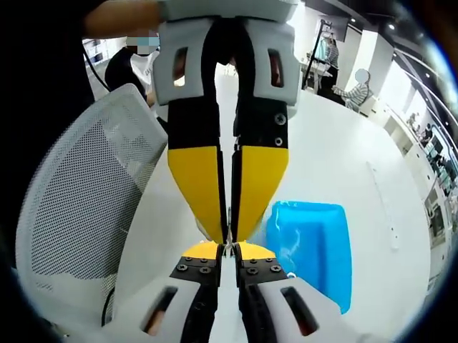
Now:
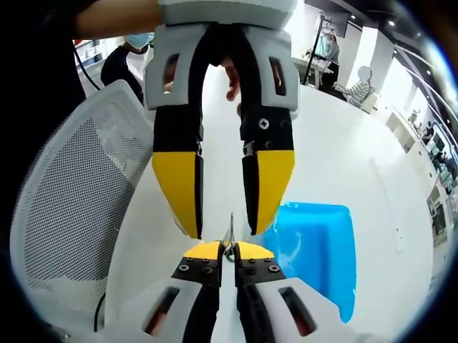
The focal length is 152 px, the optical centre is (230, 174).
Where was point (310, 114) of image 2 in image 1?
[308, 119]
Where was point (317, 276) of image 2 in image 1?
[315, 273]
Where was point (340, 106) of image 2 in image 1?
[337, 109]
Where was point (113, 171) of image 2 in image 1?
[121, 173]
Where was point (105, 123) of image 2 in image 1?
[113, 127]
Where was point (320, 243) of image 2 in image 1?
[318, 240]
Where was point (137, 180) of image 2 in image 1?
[145, 183]
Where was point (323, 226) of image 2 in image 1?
[320, 225]
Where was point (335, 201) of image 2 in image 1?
[332, 201]
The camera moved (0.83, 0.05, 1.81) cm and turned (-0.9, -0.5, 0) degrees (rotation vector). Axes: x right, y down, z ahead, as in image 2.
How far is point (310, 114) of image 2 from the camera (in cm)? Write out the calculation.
In image 1: (308, 119)
Lens distortion: too large to triangulate
Estimated depth: about 39.8 cm
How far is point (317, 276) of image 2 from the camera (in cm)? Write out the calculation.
In image 1: (315, 273)
Lens distortion: too large to triangulate
Estimated depth: about 15.1 cm
